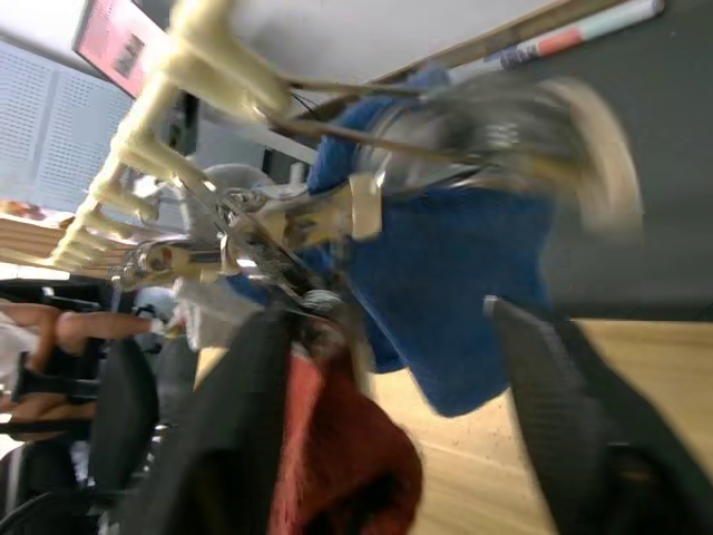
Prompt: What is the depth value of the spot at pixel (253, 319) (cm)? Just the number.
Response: 9.1

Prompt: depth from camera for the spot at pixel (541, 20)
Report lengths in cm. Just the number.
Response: 97.1

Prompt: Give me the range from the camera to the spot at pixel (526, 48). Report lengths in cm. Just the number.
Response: 101.9

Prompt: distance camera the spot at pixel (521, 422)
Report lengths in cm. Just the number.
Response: 8.4

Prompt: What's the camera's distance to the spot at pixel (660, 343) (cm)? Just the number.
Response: 26.8

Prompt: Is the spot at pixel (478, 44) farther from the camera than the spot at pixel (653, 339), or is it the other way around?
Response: spot at pixel (478, 44)

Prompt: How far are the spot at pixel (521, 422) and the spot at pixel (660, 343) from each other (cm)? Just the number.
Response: 24.1

